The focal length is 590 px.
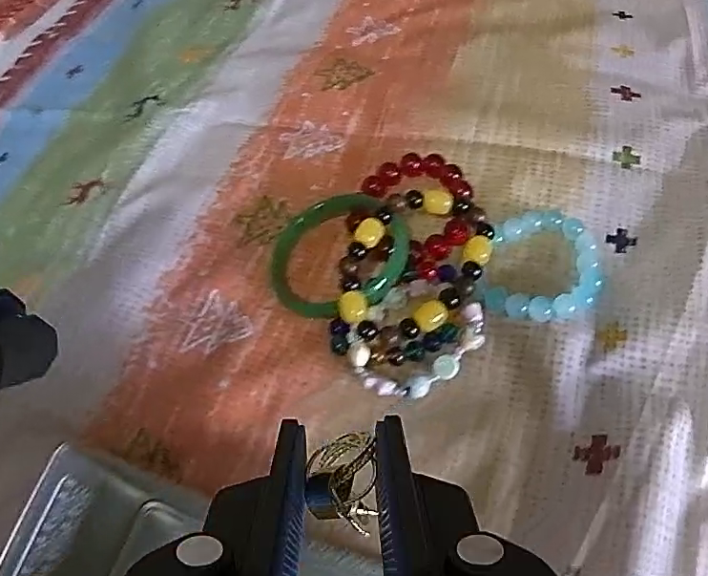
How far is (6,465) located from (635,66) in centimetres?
45.1

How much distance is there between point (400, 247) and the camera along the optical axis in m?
0.277

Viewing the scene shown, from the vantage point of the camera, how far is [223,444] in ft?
0.819

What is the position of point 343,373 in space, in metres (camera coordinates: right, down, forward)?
(-0.005, 0.039, 0.263)

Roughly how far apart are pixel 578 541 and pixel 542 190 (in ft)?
0.593

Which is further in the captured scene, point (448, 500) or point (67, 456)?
point (67, 456)

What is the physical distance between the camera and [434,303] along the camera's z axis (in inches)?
10.25

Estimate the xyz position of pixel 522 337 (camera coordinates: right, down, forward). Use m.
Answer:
(0.076, 0.022, 0.257)

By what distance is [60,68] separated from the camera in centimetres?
48.4

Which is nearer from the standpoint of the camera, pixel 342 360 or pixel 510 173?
pixel 342 360

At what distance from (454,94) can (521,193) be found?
0.095 meters

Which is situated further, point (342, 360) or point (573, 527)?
point (342, 360)

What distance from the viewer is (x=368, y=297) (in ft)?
0.866

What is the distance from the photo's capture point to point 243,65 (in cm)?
42.2

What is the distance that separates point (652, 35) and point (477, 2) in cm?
14.0

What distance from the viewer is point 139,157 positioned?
37.4 centimetres

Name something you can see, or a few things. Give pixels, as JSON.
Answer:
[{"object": "gold ornate ring", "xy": [343, 483]}]

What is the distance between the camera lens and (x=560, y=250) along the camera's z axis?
27.8 centimetres
